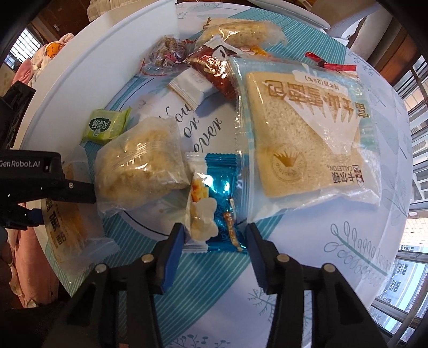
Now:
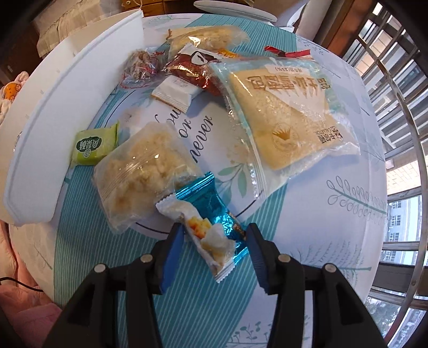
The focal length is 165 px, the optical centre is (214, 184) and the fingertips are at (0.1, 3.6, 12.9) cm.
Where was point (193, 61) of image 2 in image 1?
[213, 56]
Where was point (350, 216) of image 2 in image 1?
[345, 270]
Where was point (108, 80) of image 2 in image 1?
[132, 63]
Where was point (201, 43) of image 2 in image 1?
[230, 37]
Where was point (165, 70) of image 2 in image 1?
[186, 62]
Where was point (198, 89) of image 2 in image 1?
[212, 87]
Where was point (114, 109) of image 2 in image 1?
[132, 93]
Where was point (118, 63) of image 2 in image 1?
[146, 46]
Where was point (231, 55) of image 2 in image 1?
[263, 54]
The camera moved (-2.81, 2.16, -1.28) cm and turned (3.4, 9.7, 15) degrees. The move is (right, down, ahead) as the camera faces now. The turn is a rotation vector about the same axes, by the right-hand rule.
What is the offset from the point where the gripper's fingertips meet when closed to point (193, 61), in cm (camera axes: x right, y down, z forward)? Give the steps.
Same point in image 1: (213, 56)
Lens distortion: noticeable, but triangulation still works here
Without the rotation = (213, 56) rotated by (-3.4, -9.7, -15) degrees = (154, 75)
Disparity in x = 154 - 193 = -39 px
Pixels from centre = 154 - 214 = -60 px
Depth = (focal length * move right - pixels from centre * move ahead) / disparity = (165 * (-2.81) - (-60) * (-1.28)) / (-39) = (-463.65 - 76.8) / (-39) = -540.45 / (-39) = 13.9 cm
Right of the camera: about -2.3 cm
Down from the camera: about -13.2 cm
From the fingertips = (right, down, depth) - fingertips = (-2.3, -13.2, 13.9) - (0.1, 3.6, 12.9) = (-2.4, -16.8, 1.0) cm
Would the fingertips close on that exact spot? no
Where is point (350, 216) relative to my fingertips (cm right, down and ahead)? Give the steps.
Same point in image 1: (345, 270)
Lens distortion: too large to triangulate
Estimated depth: about 13.8 cm
Right of the camera: about 15.6 cm
Down from the camera: about 3.7 cm
From the fingertips = (right, down, depth) - fingertips = (15.6, 3.7, 13.8) - (0.1, 3.6, 12.9) = (15.5, 0.1, 0.9) cm
Would the fingertips close on that exact spot? no
